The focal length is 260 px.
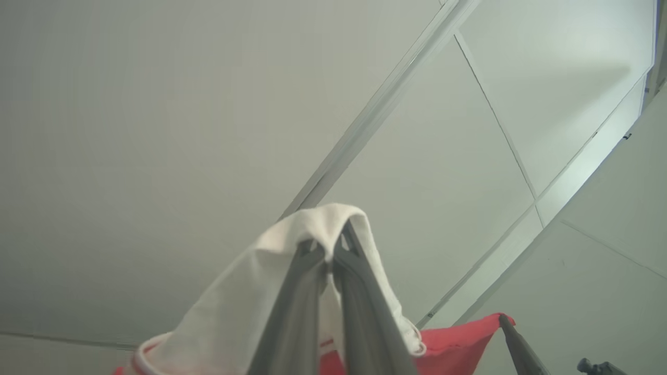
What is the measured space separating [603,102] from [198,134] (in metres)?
1.55

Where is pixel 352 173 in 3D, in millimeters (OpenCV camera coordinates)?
(54, -23, 694)

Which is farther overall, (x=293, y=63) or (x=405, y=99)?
(x=405, y=99)

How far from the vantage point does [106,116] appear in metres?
0.42

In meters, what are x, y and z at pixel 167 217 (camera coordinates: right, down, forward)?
(-0.347, 0.074, 0.541)

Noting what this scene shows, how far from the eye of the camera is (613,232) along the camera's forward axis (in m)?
1.00

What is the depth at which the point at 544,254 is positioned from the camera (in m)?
1.12

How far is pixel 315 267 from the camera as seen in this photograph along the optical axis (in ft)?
0.24

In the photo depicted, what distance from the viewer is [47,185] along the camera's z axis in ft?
1.39

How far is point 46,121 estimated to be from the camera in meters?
0.38

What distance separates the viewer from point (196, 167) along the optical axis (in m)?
0.52

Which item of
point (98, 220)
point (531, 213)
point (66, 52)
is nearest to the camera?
point (66, 52)

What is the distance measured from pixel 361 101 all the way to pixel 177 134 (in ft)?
1.27

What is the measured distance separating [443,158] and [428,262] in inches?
19.81

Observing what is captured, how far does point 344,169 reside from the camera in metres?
0.68

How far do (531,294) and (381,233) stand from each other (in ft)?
2.76

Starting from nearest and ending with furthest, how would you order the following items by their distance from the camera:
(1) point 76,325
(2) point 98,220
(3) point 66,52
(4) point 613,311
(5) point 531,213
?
(3) point 66,52, (2) point 98,220, (1) point 76,325, (4) point 613,311, (5) point 531,213

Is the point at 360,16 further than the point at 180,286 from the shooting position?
No

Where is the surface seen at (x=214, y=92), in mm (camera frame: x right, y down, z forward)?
(-212, -163, 468)

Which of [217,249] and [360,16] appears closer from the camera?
[360,16]

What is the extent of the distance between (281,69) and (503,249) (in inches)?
53.53

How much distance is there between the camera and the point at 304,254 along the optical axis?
8.1 centimetres

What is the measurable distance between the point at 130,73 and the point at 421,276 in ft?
3.85
